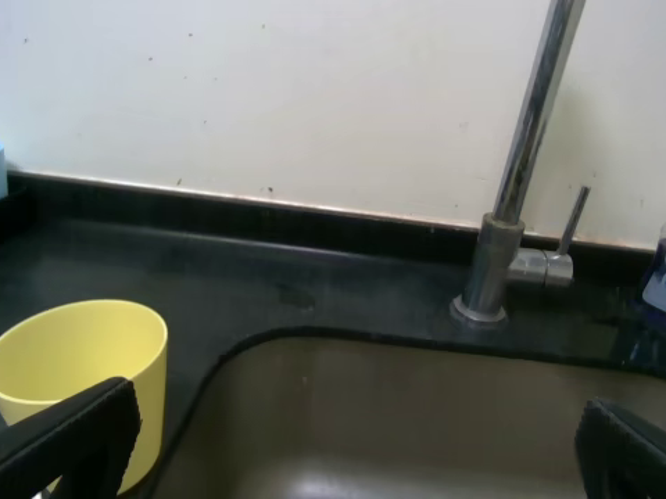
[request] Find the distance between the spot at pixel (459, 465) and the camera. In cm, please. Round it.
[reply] 44 centimetres
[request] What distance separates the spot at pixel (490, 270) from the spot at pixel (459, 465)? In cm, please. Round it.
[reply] 20 centimetres
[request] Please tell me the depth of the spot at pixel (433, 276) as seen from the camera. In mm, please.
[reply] 484 millimetres
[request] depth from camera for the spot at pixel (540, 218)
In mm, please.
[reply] 494 millimetres
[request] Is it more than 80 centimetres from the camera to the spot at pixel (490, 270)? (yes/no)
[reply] No
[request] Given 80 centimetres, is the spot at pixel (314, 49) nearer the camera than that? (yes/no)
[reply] Yes
